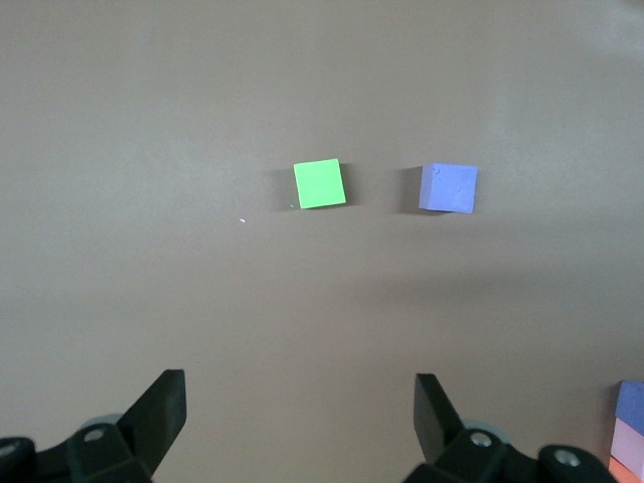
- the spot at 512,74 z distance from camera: 55.7cm
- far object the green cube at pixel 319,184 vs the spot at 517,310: The spot at 517,310
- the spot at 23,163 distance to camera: 56.7cm
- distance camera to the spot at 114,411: 61.0cm
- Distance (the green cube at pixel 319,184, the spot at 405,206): 14.3cm
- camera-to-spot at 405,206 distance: 57.6cm
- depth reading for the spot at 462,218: 57.9cm
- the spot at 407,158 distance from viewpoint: 56.9cm
